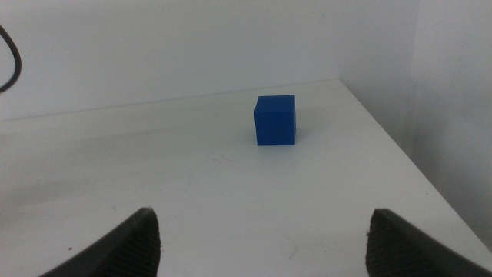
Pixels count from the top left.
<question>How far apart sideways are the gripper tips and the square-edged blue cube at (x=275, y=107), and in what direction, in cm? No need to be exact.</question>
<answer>3 right</answer>
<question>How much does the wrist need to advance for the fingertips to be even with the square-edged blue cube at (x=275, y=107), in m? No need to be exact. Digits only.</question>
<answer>0.32</answer>
